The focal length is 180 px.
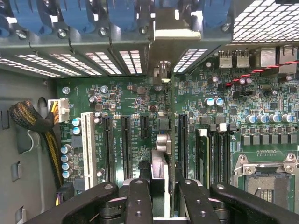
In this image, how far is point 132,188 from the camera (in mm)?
102

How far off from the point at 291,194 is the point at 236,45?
0.584 feet

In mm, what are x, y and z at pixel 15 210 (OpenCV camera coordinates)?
(-105, 76, 143)

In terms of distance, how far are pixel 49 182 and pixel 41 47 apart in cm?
15.0

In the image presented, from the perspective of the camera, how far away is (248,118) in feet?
0.65

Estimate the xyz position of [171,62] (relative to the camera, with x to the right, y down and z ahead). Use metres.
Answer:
(0.016, -0.037, 0.131)

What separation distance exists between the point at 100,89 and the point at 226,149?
0.15 metres

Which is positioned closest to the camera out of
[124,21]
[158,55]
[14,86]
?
[124,21]

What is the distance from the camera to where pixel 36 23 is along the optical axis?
0.08 metres

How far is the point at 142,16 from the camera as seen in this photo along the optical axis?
0.09 meters

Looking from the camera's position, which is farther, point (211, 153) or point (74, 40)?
point (211, 153)

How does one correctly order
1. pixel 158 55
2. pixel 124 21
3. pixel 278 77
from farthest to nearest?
pixel 278 77, pixel 158 55, pixel 124 21

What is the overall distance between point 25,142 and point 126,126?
3.57 inches

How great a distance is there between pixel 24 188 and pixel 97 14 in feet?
0.50

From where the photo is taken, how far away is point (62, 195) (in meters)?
0.18

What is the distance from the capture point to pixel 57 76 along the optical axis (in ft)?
0.61

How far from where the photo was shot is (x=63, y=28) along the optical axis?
0.09 meters

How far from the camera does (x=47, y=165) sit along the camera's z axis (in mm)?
187

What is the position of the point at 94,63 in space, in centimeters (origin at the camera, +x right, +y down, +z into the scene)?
(-4.0, -3.7, 13.5)

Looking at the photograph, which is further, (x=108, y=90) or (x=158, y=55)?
(x=108, y=90)

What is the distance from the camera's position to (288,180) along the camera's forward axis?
0.20 m

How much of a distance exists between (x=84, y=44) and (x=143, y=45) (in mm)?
30

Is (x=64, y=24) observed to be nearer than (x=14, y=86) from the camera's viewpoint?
Yes
